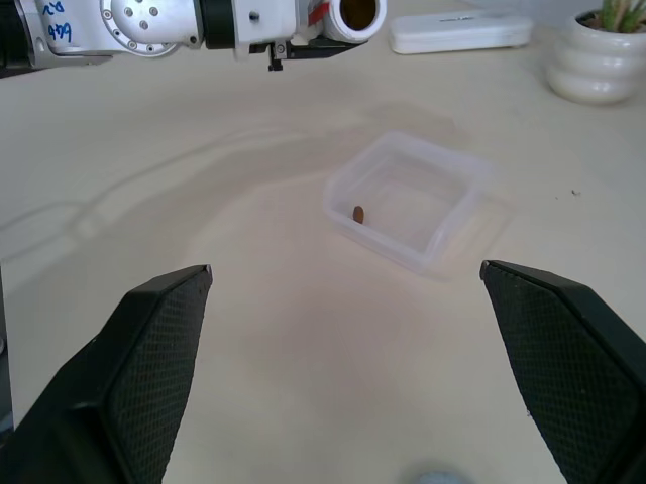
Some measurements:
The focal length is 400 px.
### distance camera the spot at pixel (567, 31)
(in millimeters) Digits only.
454

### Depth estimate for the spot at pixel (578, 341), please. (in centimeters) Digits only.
6.6

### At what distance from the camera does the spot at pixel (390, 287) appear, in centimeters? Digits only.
30.3

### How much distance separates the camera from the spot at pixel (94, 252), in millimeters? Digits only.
357

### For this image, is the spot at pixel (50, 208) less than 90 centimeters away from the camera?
Yep

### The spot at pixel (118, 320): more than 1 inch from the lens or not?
Yep

